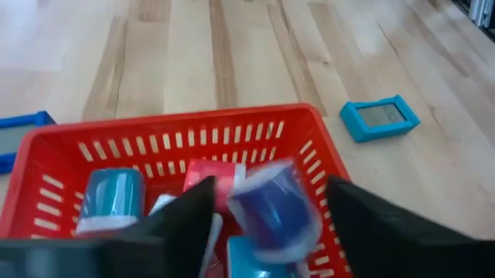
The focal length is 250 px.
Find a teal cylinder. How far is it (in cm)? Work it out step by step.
Position in the image: (112, 196)
Endpoints: (110, 168), (110, 229)
Size in the image = 229 − 168 = 61 px
Actual size ≈ 3.3 cm
Distance = focal length × actual size ÷ size in the image = 250 × 3.3 ÷ 61 = 13.5 cm
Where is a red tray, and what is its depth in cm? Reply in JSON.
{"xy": [63, 155], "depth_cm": 12.5}
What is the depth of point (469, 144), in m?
0.24
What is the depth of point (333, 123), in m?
0.23
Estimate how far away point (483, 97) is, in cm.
28.3
